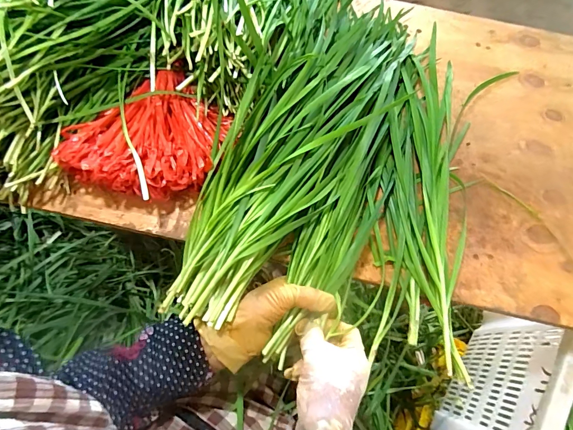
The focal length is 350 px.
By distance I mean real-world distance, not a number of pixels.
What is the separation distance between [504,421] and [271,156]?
1.744 feet

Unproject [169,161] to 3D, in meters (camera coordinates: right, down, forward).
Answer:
(-0.133, -0.061, 0.395)

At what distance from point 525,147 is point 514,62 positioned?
149 mm

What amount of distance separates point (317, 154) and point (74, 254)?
0.618 metres

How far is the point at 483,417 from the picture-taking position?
58.4 centimetres

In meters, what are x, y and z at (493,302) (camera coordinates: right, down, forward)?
(0.240, 0.101, 0.405)

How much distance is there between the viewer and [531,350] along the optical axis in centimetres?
56.5

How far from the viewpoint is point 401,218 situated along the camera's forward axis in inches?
16.60

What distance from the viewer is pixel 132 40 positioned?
0.453 metres

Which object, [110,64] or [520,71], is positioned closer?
[110,64]

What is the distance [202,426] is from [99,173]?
304 mm

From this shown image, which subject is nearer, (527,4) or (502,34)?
(502,34)

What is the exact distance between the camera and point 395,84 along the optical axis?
475 millimetres

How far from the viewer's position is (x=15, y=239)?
72.0cm

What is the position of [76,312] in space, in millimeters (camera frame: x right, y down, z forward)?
(-395, 182, 670)

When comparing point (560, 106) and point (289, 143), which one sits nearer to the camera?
point (289, 143)

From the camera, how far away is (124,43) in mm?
446

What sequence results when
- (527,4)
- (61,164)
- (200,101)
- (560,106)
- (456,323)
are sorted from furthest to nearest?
(527,4)
(456,323)
(560,106)
(200,101)
(61,164)

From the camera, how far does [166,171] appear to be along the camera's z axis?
0.392 meters

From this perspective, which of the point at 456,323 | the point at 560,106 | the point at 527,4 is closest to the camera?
the point at 560,106

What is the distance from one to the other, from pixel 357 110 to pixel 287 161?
0.123 metres

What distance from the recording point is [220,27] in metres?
0.412

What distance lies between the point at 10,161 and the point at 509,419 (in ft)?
2.424
